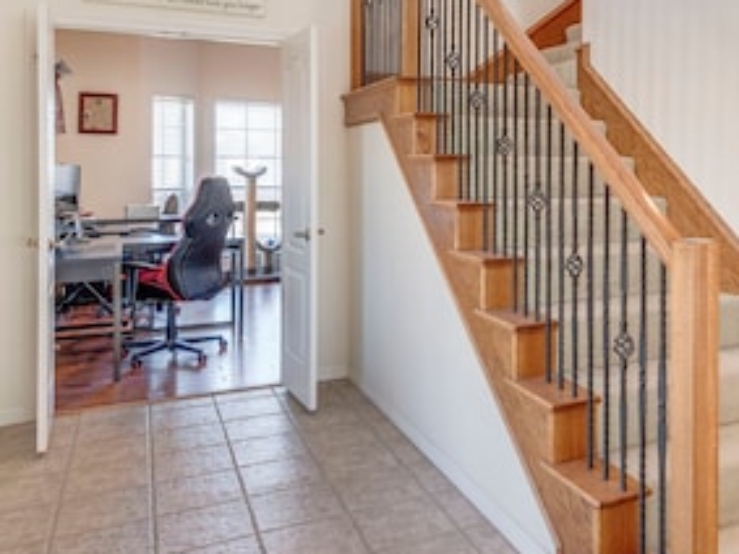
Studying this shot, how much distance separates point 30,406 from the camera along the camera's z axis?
4440mm

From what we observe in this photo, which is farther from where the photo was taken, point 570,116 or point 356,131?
point 356,131

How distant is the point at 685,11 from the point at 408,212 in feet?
5.22

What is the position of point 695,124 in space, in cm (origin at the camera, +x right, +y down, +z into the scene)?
(147, -68, 306)

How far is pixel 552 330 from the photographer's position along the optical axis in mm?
2538

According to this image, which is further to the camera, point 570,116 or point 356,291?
point 356,291

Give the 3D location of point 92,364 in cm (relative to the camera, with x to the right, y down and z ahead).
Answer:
(-173, 52, 558)

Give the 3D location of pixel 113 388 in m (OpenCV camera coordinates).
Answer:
(-1.42, 0.60, 4.96)

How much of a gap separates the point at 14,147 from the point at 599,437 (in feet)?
10.8

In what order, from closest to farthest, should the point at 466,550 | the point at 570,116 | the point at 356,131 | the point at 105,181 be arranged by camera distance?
the point at 570,116
the point at 466,550
the point at 356,131
the point at 105,181

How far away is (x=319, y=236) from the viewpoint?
4.56 m

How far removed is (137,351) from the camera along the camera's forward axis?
5.50 m

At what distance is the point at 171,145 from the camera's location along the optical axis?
924 cm

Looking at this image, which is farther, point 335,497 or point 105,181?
point 105,181

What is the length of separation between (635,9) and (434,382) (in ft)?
6.77

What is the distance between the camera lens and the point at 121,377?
5.16 m

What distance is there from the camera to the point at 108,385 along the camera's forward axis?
16.5 ft

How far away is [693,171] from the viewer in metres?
3.12

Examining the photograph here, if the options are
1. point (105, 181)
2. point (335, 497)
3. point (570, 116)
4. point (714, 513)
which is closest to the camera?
point (714, 513)

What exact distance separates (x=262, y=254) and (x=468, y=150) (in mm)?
6277

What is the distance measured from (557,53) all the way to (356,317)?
2.01 meters

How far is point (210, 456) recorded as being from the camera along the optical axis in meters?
3.75

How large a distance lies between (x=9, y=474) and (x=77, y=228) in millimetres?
2600
